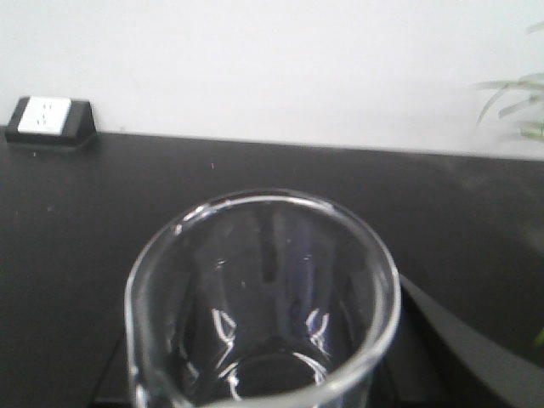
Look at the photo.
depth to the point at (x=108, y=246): 0.584 metres
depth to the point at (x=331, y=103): 0.851 metres
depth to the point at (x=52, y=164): 0.784 metres
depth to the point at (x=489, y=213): 0.689 metres
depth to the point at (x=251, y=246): 0.120 metres
